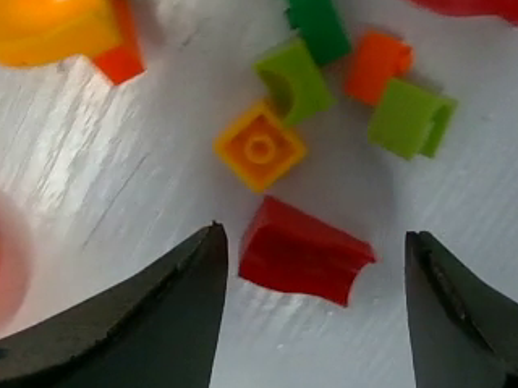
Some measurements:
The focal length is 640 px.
[request] Would moving the lime-green hollow block located at (411, 118) rightward in the camera view bring it horizontally closer to the small red plastic brick located at (293, 253)?
[reply] no
[request] From the camera's view, is the claim 'the lime-green hollow block located at (411, 118) is not right of the tiny orange cube located at (261, 147)' mistaken?
[reply] yes
[request] With image rows numbered from the top starting at zero, is the row number of the small red plastic brick located at (293, 253) smaller than that of the tiny orange cube located at (261, 147)?
[reply] no
